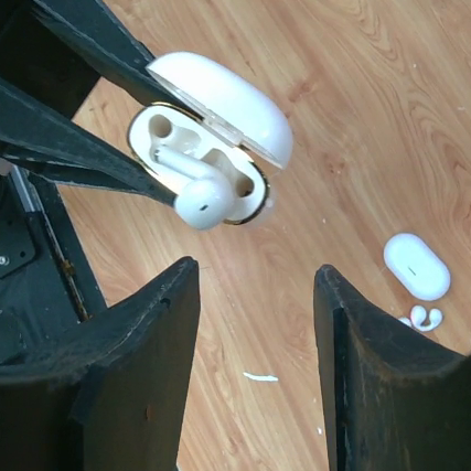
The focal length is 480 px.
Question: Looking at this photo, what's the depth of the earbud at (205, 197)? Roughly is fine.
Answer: 135 millimeters

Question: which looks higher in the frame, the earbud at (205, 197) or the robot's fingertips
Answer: the earbud at (205, 197)

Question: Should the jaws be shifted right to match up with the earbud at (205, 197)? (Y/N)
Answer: N

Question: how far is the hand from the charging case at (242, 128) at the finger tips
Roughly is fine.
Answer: 45 millimeters

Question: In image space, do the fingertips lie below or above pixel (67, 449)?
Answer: above

